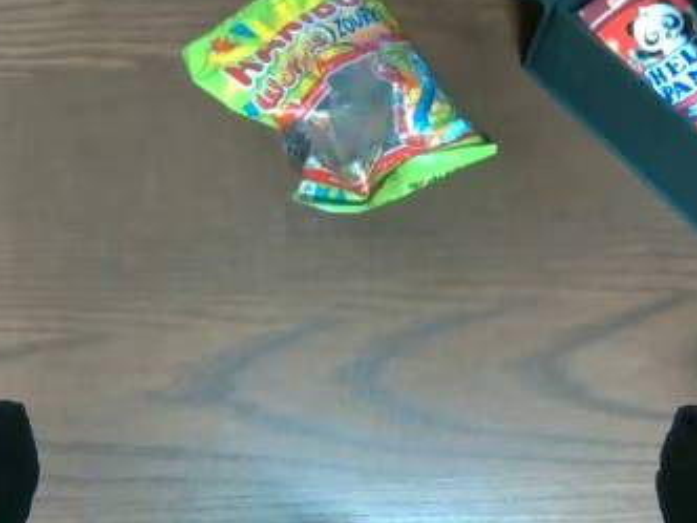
- How much more must the gripper move forward for its fingers to be level with the Meiji panda packet at pixel (641,17)?
A: 0.331 metres
B: 0.546 metres
C: 0.900 metres
D: 0.200 metres
- A: 0.331 metres
- How much left-right adjustment before the fingers are lined up with the Meiji panda packet at pixel (641,17)?
A: right 0.174 metres
B: left 0.174 metres
- A: right 0.174 metres
